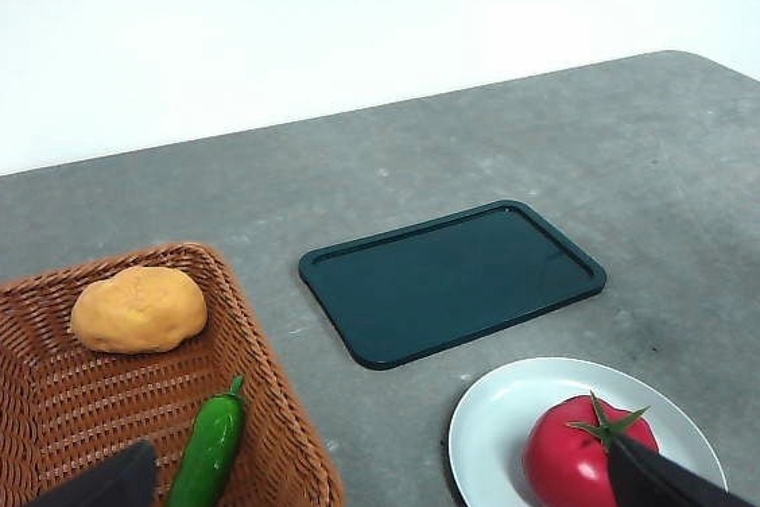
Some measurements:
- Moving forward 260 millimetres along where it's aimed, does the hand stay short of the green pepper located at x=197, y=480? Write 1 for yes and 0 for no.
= 0
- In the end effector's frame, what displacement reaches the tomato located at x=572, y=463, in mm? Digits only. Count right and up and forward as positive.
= 111, -145, 207
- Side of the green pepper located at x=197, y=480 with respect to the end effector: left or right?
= left
